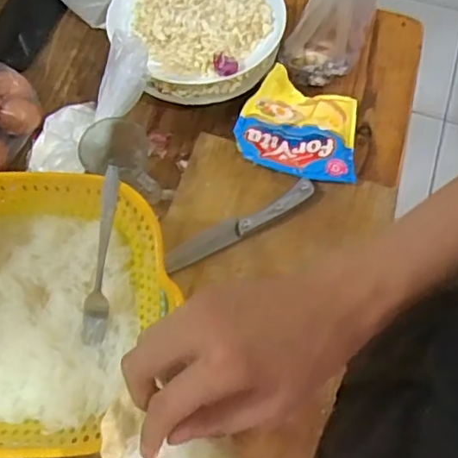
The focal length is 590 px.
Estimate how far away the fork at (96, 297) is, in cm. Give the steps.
Edge pixels: (116, 167), (91, 344)
Real span ≈ 16.0 cm
Span in the image = √((116 − 91)² + (344 − 167)²) = 179 px
Distance = focal length × real span / span in the image = 590 × 16.0 / 179 = 52.7 cm
